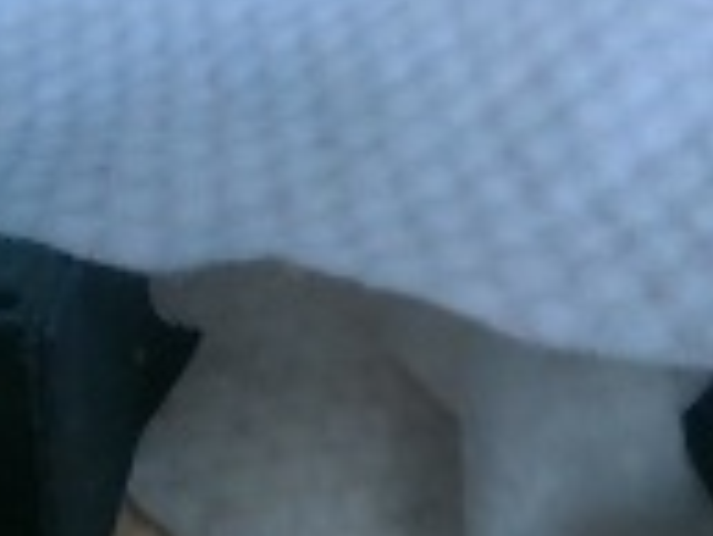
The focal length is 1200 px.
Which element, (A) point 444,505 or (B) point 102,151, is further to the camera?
(A) point 444,505

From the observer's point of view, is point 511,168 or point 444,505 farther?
point 444,505

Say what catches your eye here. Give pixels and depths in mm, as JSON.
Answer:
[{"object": "white wipe", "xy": [566, 174], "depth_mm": 76}]

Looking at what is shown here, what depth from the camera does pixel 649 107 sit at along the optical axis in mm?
78

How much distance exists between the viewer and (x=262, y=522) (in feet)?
0.340

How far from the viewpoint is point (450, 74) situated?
0.080 metres

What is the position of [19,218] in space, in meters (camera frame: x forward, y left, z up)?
(0.075, 0.021, 0.003)

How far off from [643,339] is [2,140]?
0.044m

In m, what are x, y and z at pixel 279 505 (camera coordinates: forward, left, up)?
(0.104, 0.007, -0.020)

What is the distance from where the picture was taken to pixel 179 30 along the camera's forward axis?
0.085 m

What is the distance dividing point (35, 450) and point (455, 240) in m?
0.028

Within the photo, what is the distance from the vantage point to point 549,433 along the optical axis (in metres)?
0.094

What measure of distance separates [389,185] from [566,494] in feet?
0.104

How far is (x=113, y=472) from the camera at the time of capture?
83mm

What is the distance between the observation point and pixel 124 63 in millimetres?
83

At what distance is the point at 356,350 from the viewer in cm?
10.8

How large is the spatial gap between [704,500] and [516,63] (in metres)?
0.035
